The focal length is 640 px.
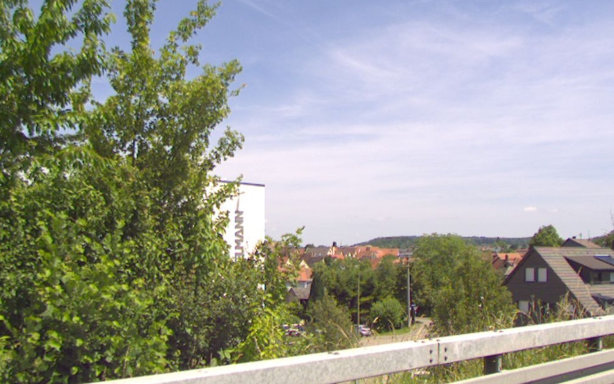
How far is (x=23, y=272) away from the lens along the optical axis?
5.90 metres

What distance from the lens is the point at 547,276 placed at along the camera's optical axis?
60.6 meters

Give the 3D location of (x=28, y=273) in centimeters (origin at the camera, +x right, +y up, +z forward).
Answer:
(-268, -74, 583)

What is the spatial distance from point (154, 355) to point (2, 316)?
64.7 inches

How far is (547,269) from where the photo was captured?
60.9 meters

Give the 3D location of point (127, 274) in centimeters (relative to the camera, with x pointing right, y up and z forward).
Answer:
(-202, -89, 698)

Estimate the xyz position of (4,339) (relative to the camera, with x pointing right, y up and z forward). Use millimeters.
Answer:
(-2764, -1279, 5453)

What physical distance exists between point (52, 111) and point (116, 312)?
2649 mm

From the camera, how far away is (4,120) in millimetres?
6545

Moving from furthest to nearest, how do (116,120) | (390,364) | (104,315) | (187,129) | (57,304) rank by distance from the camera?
(390,364), (187,129), (116,120), (57,304), (104,315)

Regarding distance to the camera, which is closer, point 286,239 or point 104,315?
point 104,315

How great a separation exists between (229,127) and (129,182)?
1548 millimetres

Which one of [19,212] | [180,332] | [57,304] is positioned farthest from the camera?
[180,332]

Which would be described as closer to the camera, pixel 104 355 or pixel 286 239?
pixel 104 355

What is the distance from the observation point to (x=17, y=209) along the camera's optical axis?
6243 mm

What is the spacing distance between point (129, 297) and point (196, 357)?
194 cm

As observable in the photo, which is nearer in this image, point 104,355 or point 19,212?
point 104,355

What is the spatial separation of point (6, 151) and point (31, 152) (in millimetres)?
421

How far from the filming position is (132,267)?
22.9 feet

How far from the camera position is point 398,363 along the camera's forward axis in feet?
202

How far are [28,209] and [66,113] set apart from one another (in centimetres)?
112

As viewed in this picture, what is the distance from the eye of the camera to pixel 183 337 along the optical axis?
6.94m

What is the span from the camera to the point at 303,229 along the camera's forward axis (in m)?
7.93
